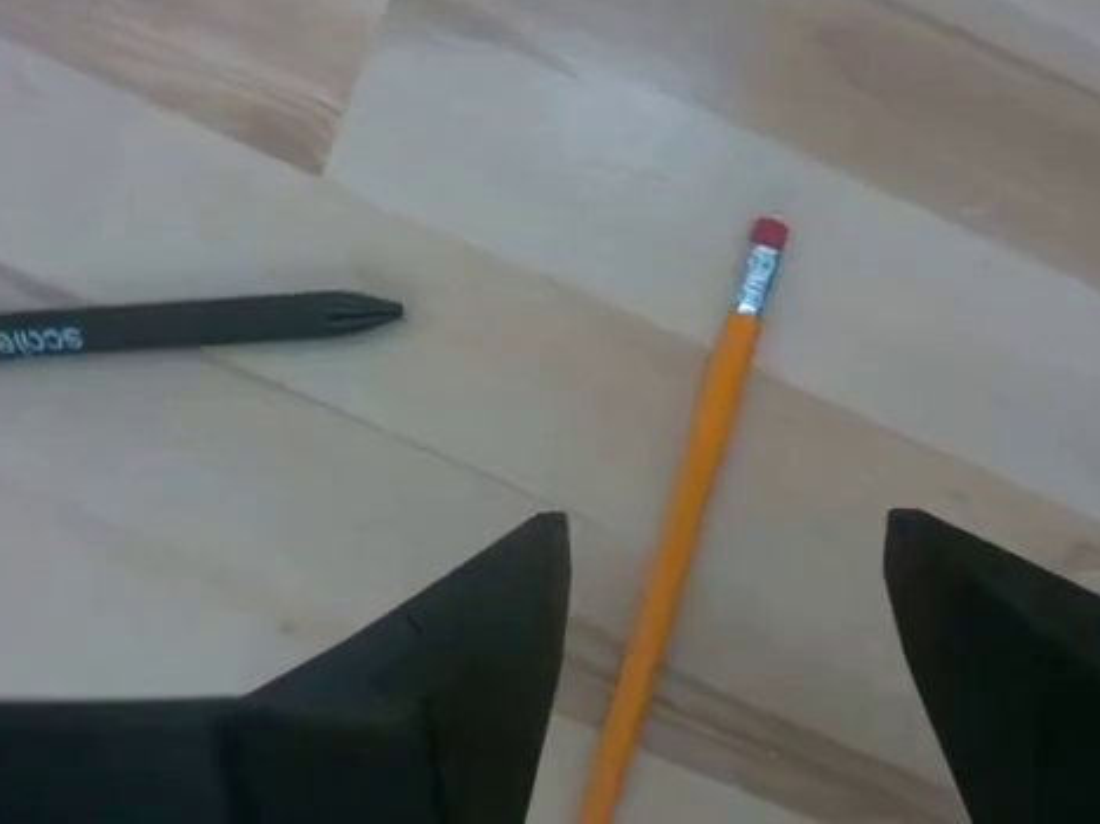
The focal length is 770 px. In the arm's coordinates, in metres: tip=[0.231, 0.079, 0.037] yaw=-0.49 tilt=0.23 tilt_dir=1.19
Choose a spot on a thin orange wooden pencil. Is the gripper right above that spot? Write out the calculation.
Thin orange wooden pencil: at (729, 366)
Spot straight below the gripper: (714, 463)
Error right in the picture: about 0.003 m
Error up in the picture: about 0.021 m
Picture right, in the arm's axes = (cos(yaw), sin(yaw)) = (cos(-0.49), sin(-0.49)) = (0.882, -0.471)
Picture up, in the arm's axes = (-sin(yaw), cos(yaw)) = (0.471, 0.882)
Move = error right * picture right + error up * picture up = 0.003 * (0.882, -0.471) + 0.021 * (0.471, 0.882) = (0.013, 0.017) m
New position = tip + move = (0.231, 0.079) + (0.013, 0.017) = (0.244, 0.096) m
Length of the move = sqrt(0.013^2 + 0.017^2) = 0.021 m
Lined up (within 0.02 m)? 0.021 >= 0.02, so no
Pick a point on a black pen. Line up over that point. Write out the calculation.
Black pen: at (326, 314)
Spot straight below the gripper: (714, 463)
Error right in the picture: about -0.078 m
Error up in the picture: about 0.031 m
Picture right, in the arm's axes = (cos(yaw), sin(yaw)) = (cos(-0.49), sin(-0.49)) = (0.882, -0.471)
Picture up, in the arm's axes = (-sin(yaw), cos(yaw)) = (0.471, 0.882)
Move = error right * picture right + error up * picture up = -0.078 * (0.882, -0.471) + 0.031 * (0.471, 0.882) = (-0.054, 0.064) m
New position = tip + move = (0.231, 0.079) + (-0.054, 0.064) = (0.177, 0.143) m
Length of the move = sqrt((-0.054)^2 + 0.064^2) = 0.084 m
Lined up to begin with (within 0.02 m)? 0.084 >= 0.02, so no
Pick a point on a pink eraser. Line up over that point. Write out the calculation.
Pink eraser: at (771, 231)
Spot straight below the gripper: (714, 463)
Error right in the picture: about 0.011 m
Error up in the picture: about 0.047 m
Picture right, in the arm's axes = (cos(yaw), sin(yaw)) = (cos(-0.49), sin(-0.49)) = (0.882, -0.471)
Picture up, in the arm's axes = (-sin(yaw), cos(yaw)) = (0.471, 0.882)
Move = error right * picture right + error up * picture up = 0.011 * (0.882, -0.471) + 0.047 * (0.471, 0.882) = (0.032, 0.036) m
New position = tip + move = (0.231, 0.079) + (0.032, 0.036) = (0.263, 0.115) m
Length of the move = sqrt(0.032^2 + 0.036^2) = 0.048 m
Lined up to begin with (within 0.02 m)? 0.048 >= 0.02, so no
